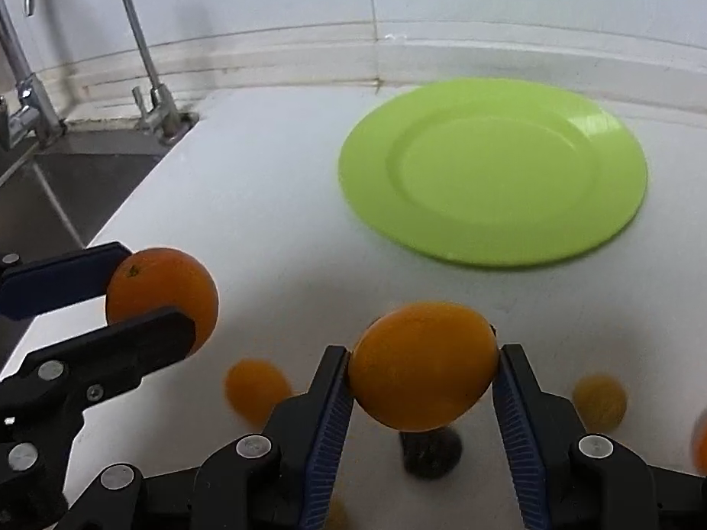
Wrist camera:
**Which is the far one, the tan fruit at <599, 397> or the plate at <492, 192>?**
the plate

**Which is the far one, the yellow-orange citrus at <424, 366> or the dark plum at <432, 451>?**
the dark plum

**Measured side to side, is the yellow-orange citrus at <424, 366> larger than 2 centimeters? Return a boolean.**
true

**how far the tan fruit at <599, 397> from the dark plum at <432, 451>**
roughly 7.7 centimeters

